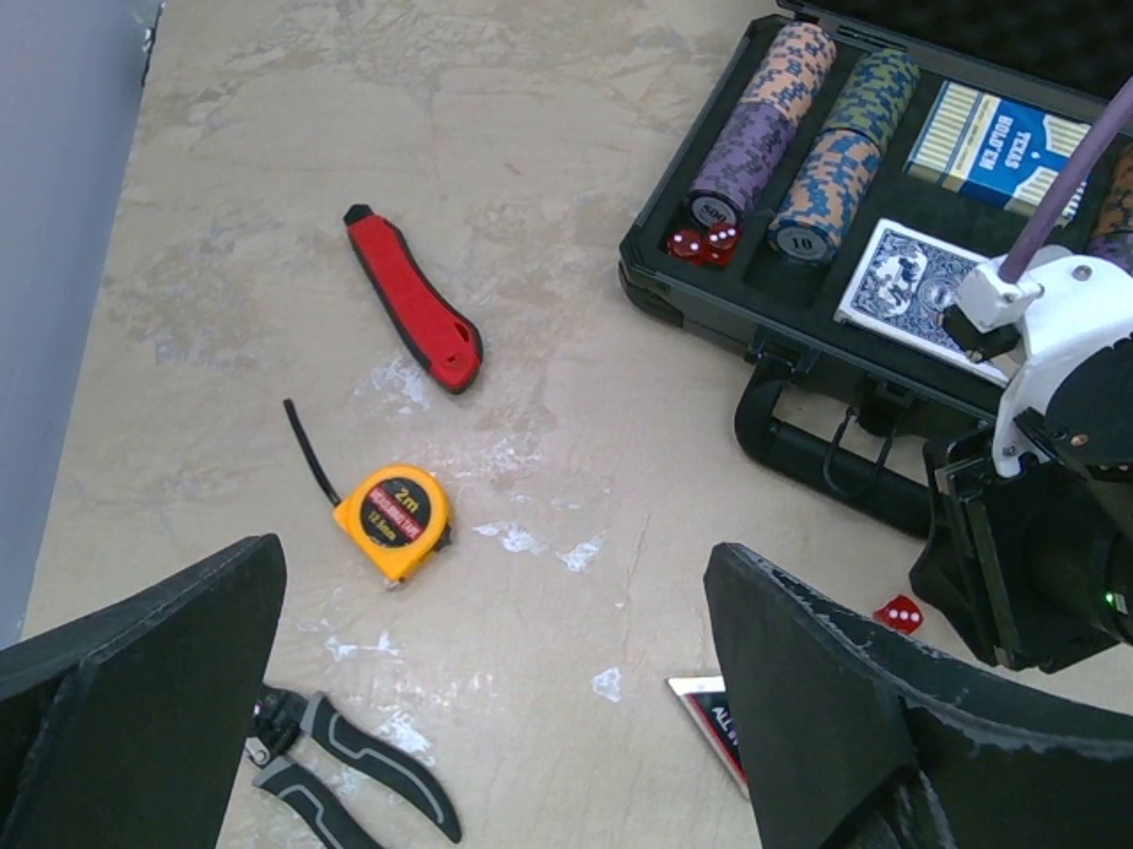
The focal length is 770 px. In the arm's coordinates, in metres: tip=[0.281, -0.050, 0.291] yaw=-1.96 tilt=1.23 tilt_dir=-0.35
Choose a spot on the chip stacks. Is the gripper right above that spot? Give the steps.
Chip stacks: pixel (816, 160)
Going straight down, the gripper lands at: (564, 672)
Offset right in the picture ≈ 0.148 m
Offset up in the picture ≈ 0.268 m
Picture right, in the arm's axes = (cos(yaw), sin(yaw)) = (cos(-1.96), sin(-1.96)) = (-0.379, -0.925)
Picture up, in the arm's axes = (-sin(yaw), cos(yaw)) = (0.925, -0.379)
Move = offset right * picture right + offset up * picture up = 0.148 * (-0.379, -0.925) + 0.268 * (0.925, -0.379) = (0.192, -0.238) m
Target = tip + move = (0.281, -0.050) + (0.192, -0.238) = (0.473, -0.288) m
Length of the move = sqrt(0.192^2 + (-0.238)^2) = 0.306 m
Lined up (within 0.02 m)? 0.306 >= 0.02, so no
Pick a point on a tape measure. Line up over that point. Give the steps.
Tape measure: pixel (395, 519)
Going straight down, the gripper lands at: (564, 672)
Offset right in the picture ≈ -0.092 m
Offset up in the picture ≈ 0.080 m
Picture right, in the arm's axes = (cos(yaw), sin(yaw)) = (cos(-1.96), sin(-1.96)) = (-0.379, -0.925)
Picture up, in the arm's axes = (-sin(yaw), cos(yaw)) = (0.925, -0.379)
Move = offset right * picture right + offset up * picture up = -0.092 * (-0.379, -0.925) + 0.080 * (0.925, -0.379) = (0.109, 0.055) m
Target = tip + move = (0.281, -0.050) + (0.109, 0.055) = (0.390, 0.005) m
Length of the move = sqrt(0.109^2 + 0.055^2) = 0.122 m
Lined up already (within 0.02 m)? 0.122 >= 0.02, so no
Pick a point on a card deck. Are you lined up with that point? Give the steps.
Card deck: pixel (914, 275)
Going straight down, the gripper lands at: (564, 672)
Offset right in the picture ≈ 0.192 m
Offset up in the picture ≈ 0.196 m
Picture right, in the arm's axes = (cos(yaw), sin(yaw)) = (cos(-1.96), sin(-1.96)) = (-0.379, -0.925)
Picture up, in the arm's axes = (-sin(yaw), cos(yaw)) = (0.925, -0.379)
Move = offset right * picture right + offset up * picture up = 0.192 * (-0.379, -0.925) + 0.196 * (0.925, -0.379) = (0.109, -0.252) m
Target = tip + move = (0.281, -0.050) + (0.109, -0.252) = (0.390, -0.302) m
Length of the move = sqrt(0.109^2 + (-0.252)^2) = 0.275 m
Lined up (within 0.02 m)? 0.275 >= 0.02, so no
